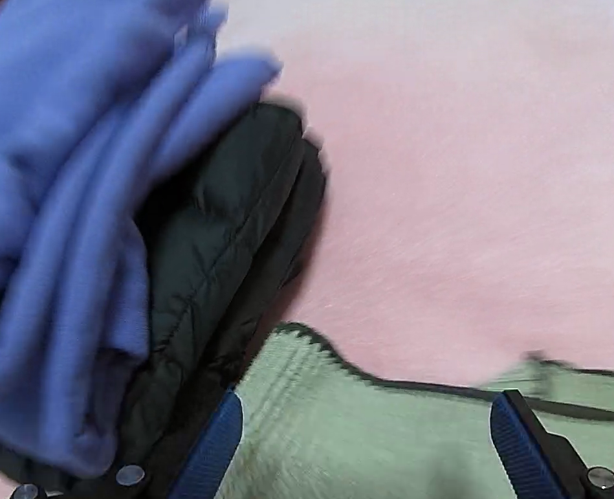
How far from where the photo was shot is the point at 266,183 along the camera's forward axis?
0.196 m

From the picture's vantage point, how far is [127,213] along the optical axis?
138 millimetres

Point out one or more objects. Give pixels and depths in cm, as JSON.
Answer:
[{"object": "black quilted jacket", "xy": [235, 217], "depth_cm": 18.1}, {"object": "pink bed", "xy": [493, 145], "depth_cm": 30.3}, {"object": "purple-blue fleece", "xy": [41, 178], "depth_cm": 11.8}]

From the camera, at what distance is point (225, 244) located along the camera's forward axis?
174mm

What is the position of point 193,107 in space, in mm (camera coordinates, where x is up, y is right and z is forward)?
(66, -54, 172)

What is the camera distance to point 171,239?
16.9cm

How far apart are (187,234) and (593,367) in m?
0.229

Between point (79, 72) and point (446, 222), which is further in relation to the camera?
point (446, 222)

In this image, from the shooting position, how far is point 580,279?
21.4 centimetres

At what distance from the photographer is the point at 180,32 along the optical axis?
173 millimetres

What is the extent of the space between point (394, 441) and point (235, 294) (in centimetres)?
10.5

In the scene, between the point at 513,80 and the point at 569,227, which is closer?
the point at 569,227

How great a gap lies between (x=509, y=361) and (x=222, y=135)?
0.650ft

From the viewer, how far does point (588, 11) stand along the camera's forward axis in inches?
20.06

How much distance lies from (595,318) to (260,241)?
0.204 meters

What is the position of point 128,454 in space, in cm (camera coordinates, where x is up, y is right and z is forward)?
(-7.9, -7.5, 13.4)

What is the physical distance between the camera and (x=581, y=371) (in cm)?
17.8

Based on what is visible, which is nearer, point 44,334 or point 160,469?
point 160,469
